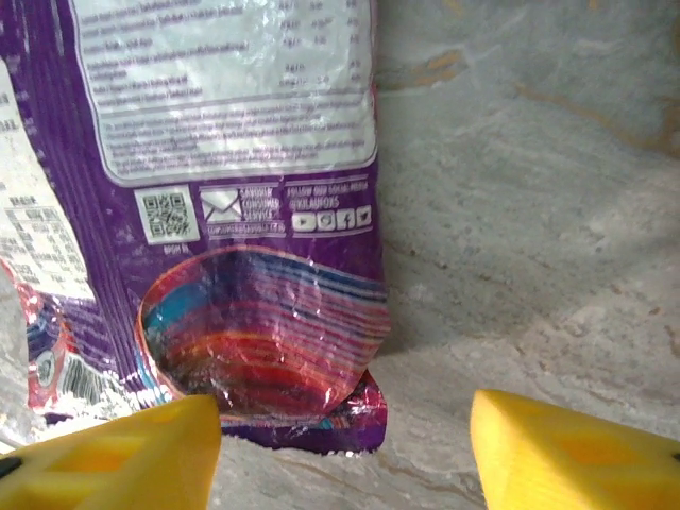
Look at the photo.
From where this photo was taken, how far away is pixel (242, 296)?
0.099 metres.
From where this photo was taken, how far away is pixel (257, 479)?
0.153 metres.
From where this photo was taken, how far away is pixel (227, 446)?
0.154 metres.
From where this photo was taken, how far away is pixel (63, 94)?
0.084 metres.
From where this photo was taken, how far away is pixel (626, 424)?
0.103 metres.
